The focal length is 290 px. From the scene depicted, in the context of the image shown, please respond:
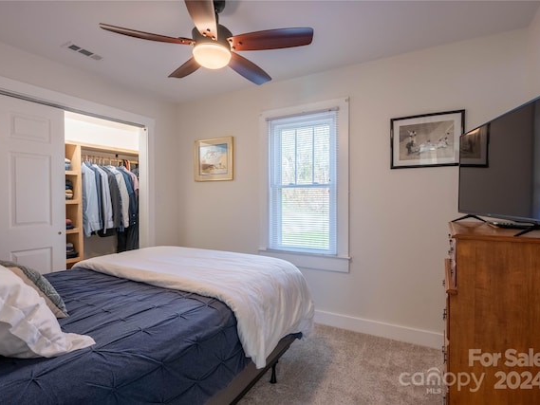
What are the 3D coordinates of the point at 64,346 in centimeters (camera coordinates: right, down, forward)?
(-68, 48, 93)

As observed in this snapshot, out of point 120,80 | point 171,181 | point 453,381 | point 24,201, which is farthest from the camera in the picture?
point 171,181

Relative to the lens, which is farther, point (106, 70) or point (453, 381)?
point (106, 70)

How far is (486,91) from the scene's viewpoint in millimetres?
2275

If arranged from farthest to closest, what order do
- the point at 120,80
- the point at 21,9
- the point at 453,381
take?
1. the point at 120,80
2. the point at 21,9
3. the point at 453,381

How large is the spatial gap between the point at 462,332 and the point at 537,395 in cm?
32

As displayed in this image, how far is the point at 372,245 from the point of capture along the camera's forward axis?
2.69 m

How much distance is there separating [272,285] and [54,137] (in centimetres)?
246

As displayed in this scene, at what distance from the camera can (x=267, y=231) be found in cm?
321

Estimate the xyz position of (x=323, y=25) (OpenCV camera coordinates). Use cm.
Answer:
(39, -129, 209)

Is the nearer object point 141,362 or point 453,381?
point 141,362

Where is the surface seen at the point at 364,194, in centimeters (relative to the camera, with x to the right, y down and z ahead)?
(89, -7, 272)

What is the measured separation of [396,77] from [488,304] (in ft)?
6.87

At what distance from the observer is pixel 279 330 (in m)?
1.66

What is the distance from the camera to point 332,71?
2835 mm

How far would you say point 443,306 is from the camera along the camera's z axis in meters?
2.43

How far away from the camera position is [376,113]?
8.72 ft

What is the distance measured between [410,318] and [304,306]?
1156 mm

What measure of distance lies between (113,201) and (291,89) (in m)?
2.61

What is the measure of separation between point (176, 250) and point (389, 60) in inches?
101

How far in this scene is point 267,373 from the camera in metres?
2.02

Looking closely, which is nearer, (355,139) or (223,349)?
(223,349)

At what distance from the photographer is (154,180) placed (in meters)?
3.55
